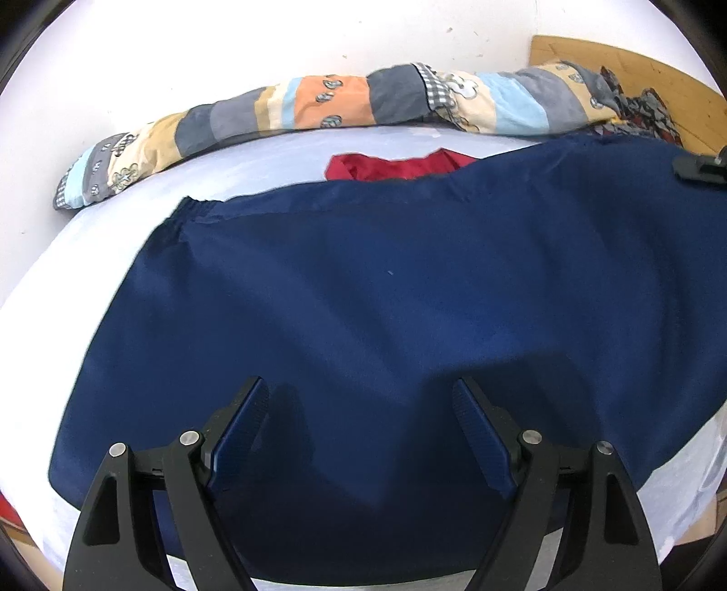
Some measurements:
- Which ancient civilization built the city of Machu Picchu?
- The Inca civilization built Machu Picchu.
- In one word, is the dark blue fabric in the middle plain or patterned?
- Plain
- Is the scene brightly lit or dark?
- Brightly lit
- distance from camera to the bed at <282, 159>? Use a full sentence.
- The estimated depth of the bed at <282, 159> from the camera is 41.6 cm.
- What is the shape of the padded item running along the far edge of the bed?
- It is long and rounded, like a tube.
- Say which is nearer to the lens: the navy garment at <386, 318> or the spot at <391, 166>. Use a full sentence.
- Checking the navy garment at <386, 318> against the spot at <391, 166>, the one with less depth is the navy garment.
